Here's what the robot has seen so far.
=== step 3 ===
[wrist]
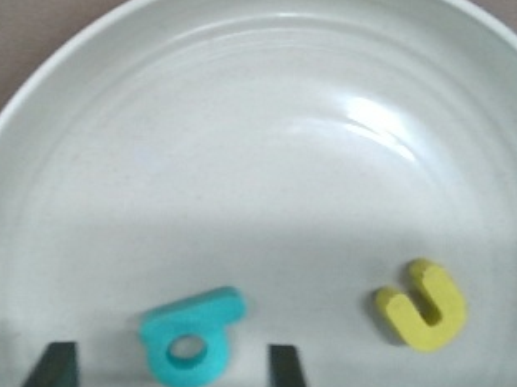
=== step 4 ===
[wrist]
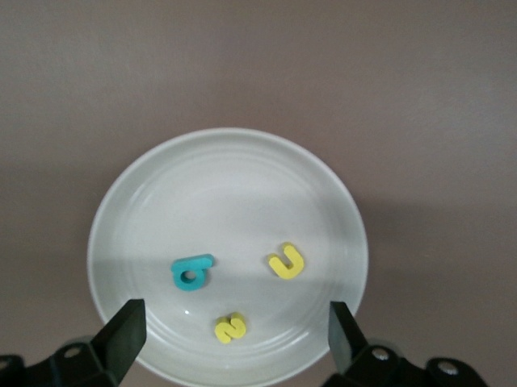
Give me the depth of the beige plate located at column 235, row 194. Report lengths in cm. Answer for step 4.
23.3

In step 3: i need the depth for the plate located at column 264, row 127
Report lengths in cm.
19.2

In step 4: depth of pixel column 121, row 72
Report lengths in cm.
21.9

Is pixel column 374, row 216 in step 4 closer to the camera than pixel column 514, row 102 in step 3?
nope

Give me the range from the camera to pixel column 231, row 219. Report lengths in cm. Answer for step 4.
23.7

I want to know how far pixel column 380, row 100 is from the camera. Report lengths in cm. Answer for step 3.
19.6

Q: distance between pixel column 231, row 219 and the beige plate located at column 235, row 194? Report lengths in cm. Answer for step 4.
1.9

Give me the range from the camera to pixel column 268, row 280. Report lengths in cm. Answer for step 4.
24.7

